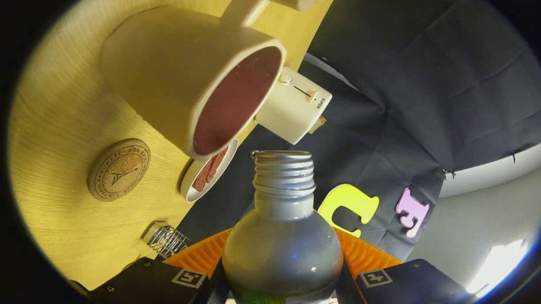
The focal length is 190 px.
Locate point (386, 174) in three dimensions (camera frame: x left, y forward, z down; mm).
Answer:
(-601, 847, 131)

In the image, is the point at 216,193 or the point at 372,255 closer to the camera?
the point at 372,255

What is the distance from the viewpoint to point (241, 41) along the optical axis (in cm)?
5.7

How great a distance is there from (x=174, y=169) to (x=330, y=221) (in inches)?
26.89

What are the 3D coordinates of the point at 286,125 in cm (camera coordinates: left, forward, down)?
(-3.9, 47.5, -7.8)

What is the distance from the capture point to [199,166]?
0.999ft

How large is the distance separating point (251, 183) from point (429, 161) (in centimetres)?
115.6

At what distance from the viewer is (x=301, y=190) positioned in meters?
0.084

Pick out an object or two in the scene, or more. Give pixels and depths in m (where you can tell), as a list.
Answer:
- counter [62, 112]
- cup [195, 78]: 0.054 m
- uncapped bottle [282, 245]: 0.075 m

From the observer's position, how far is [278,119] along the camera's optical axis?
470 mm

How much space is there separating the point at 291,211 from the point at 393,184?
3.331 feet

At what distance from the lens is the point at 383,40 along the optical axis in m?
0.563

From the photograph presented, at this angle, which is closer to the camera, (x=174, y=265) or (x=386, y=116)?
(x=174, y=265)

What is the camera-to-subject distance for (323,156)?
79.0 cm

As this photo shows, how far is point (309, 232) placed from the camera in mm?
81

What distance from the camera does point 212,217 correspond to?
0.645 metres

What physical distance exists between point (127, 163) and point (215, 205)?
1.818 ft
